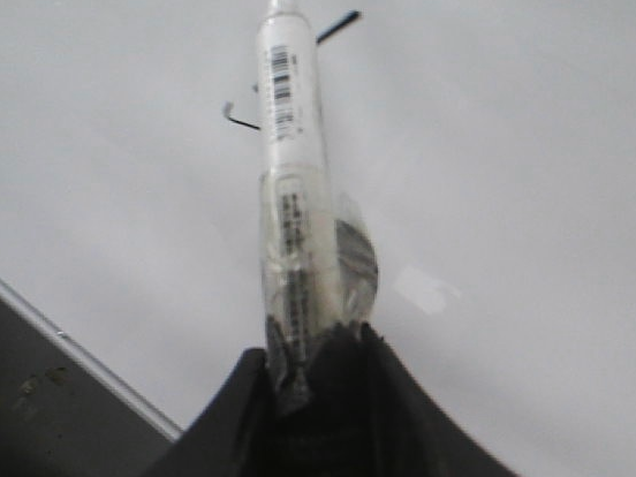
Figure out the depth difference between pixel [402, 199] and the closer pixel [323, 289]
11.1 centimetres farther.
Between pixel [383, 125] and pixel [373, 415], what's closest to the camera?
Pixel [373, 415] is closer.
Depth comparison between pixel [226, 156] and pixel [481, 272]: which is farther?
I think pixel [226, 156].
